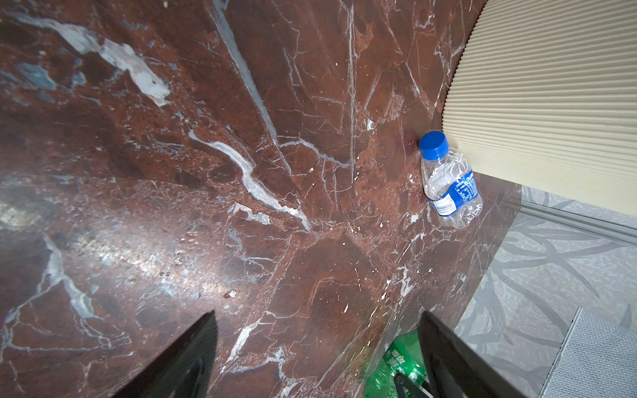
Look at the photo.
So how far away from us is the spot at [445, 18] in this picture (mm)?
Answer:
Roughly 249 millimetres from the viewpoint.
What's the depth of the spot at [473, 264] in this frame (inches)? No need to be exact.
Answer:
That's 23 inches.
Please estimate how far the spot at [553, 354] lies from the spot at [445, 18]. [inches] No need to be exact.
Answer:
Just about 33 inches.
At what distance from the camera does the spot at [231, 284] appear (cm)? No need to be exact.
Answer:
The camera is 19 centimetres from the spot at [231, 284].
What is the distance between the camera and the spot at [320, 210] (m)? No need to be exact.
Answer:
The depth is 0.22 metres.
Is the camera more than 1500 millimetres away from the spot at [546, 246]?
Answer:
nope
